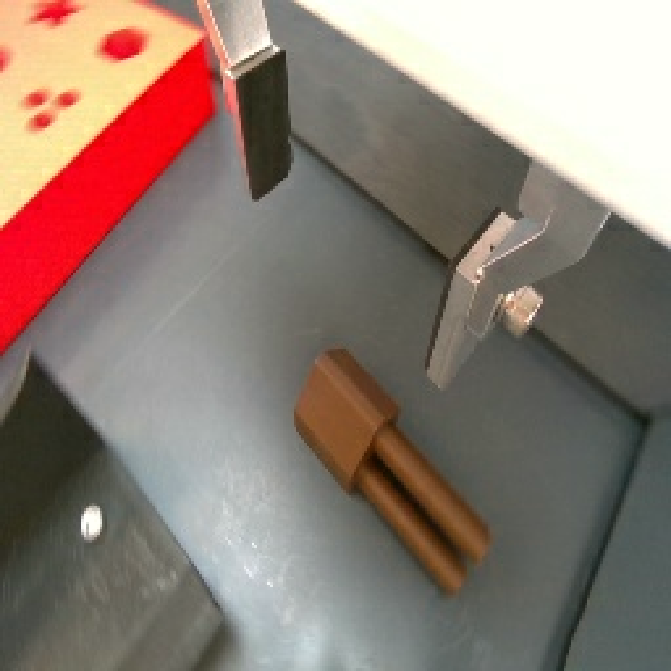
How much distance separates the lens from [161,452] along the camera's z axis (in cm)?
22.1

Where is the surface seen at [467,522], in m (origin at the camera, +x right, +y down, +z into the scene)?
(0.061, 0.062, 0.178)

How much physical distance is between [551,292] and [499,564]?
12.3 cm

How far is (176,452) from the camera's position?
0.222 meters

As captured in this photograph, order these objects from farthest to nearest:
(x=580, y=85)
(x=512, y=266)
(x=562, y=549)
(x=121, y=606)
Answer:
(x=562, y=549)
(x=121, y=606)
(x=512, y=266)
(x=580, y=85)

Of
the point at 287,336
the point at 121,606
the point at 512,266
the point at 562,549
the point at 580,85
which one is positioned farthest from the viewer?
the point at 287,336

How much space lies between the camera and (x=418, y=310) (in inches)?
10.41

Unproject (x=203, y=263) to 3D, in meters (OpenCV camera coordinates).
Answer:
(-0.084, -0.036, 0.276)

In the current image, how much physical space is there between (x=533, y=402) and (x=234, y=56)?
20.9 centimetres

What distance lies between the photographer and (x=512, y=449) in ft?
0.743

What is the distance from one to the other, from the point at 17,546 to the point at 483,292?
0.733 ft

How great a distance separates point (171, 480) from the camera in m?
0.215

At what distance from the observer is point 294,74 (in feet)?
1.046

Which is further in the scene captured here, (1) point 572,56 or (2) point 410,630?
(2) point 410,630

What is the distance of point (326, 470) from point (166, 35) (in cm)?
26.6

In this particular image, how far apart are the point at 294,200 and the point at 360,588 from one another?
0.663 feet

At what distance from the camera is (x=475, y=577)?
19.9 cm

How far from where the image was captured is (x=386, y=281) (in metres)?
0.273

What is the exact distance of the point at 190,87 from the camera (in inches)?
12.19

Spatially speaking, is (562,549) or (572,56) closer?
(572,56)

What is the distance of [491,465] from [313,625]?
112 mm

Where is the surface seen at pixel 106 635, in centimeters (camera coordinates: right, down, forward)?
(-9.8, 10.0, 17.9)
